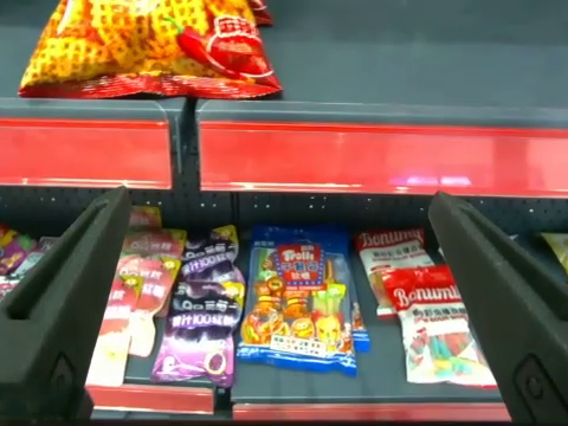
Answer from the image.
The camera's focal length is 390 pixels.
Q1. Is the candy bags at (297, 301) less than 90 cm out from the lens? Return a boolean.
A1. True

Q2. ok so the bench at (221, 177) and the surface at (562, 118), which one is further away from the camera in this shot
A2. I can't spot any bench.

